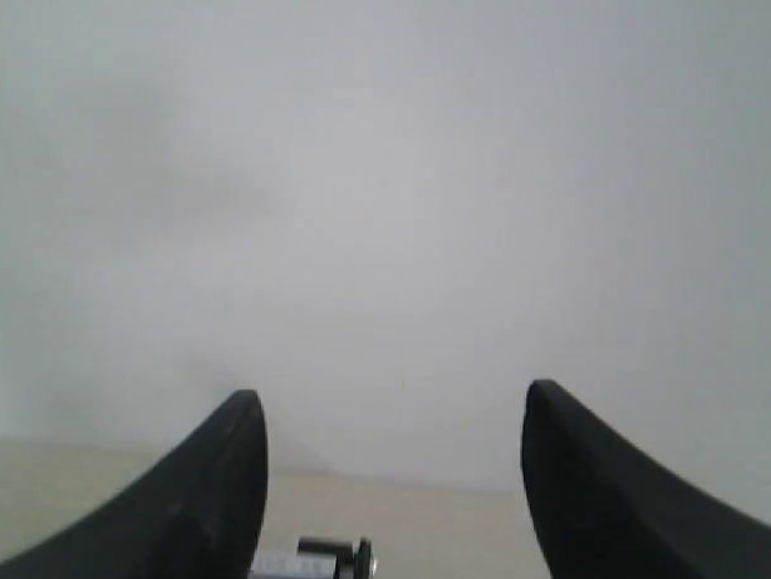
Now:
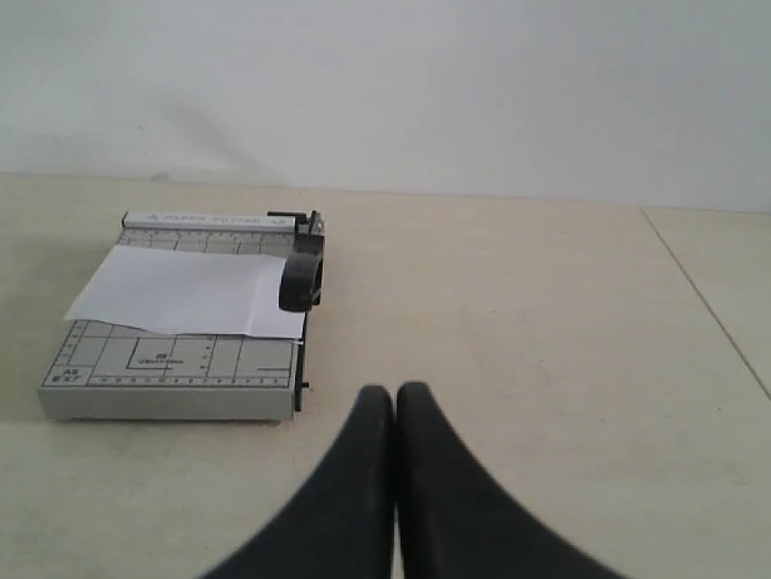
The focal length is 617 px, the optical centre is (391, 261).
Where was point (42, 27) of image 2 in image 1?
[65, 287]
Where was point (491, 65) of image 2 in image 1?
[606, 342]
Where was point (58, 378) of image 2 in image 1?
out of view
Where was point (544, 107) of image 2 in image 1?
[678, 393]
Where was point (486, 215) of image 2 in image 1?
hidden
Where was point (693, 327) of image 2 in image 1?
out of view
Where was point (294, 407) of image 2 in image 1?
out of view
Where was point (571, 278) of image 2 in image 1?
out of view
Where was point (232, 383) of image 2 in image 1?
out of view
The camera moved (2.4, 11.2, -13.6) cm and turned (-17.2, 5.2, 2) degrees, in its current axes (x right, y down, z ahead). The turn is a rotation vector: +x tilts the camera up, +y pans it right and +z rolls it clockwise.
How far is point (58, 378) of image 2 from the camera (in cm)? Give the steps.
In image 1: out of view, so can't triangulate
Depth by eye ≈ 43.8 cm
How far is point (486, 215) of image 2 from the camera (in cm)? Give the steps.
In image 1: hidden, so can't triangulate
Depth by eye ≈ 73.9 cm
